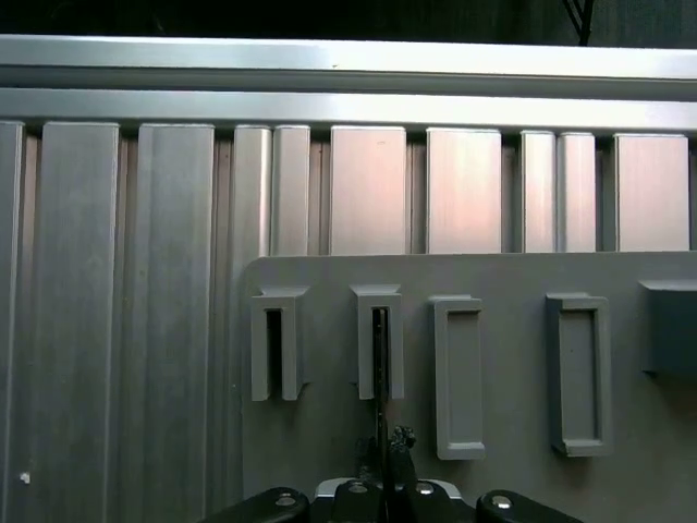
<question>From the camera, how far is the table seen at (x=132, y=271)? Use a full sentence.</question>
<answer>In camera coordinates, the table seen at (x=132, y=271) has a depth of 175 mm.</answer>
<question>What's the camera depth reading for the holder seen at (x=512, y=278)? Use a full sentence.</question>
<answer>The holder seen at (x=512, y=278) lies at roughly 170 mm from the camera.</answer>
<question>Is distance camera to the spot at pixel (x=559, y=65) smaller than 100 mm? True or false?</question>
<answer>False</answer>
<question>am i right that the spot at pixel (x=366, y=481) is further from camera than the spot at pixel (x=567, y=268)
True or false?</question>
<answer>False</answer>
